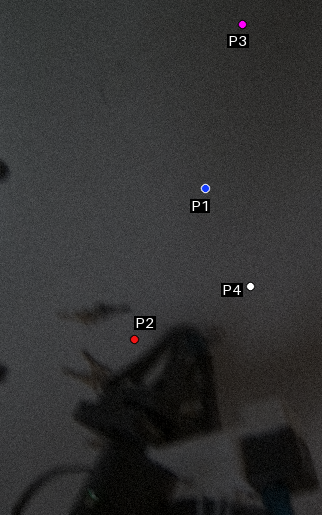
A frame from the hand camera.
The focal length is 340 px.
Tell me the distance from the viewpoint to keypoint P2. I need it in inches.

12.3

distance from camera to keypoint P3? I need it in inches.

7.3

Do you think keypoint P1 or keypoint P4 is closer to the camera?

keypoint P1

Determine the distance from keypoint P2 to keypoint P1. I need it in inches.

6.1

